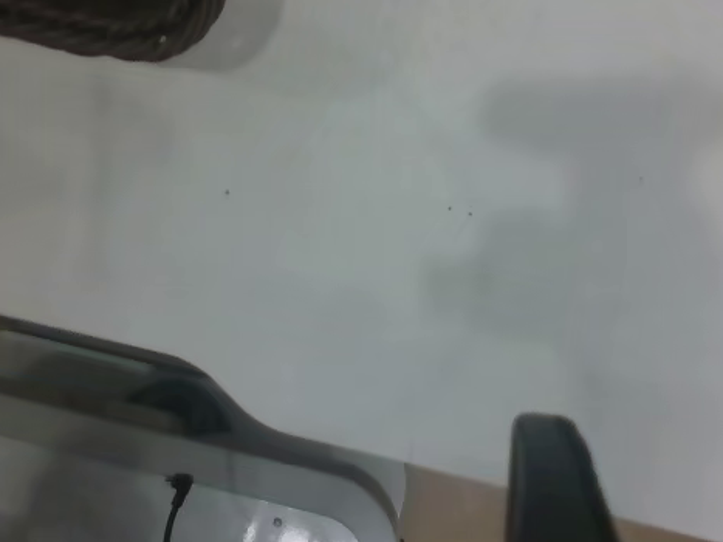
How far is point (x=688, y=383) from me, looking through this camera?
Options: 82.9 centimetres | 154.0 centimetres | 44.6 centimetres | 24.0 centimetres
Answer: 44.6 centimetres
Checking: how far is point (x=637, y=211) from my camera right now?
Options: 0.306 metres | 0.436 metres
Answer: 0.436 metres
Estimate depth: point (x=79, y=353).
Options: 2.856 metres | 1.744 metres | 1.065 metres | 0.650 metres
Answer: 1.065 metres
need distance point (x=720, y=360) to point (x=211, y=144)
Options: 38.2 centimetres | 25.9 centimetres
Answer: 25.9 centimetres
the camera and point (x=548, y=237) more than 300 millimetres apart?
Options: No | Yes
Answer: Yes
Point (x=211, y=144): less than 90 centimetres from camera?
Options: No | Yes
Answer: Yes
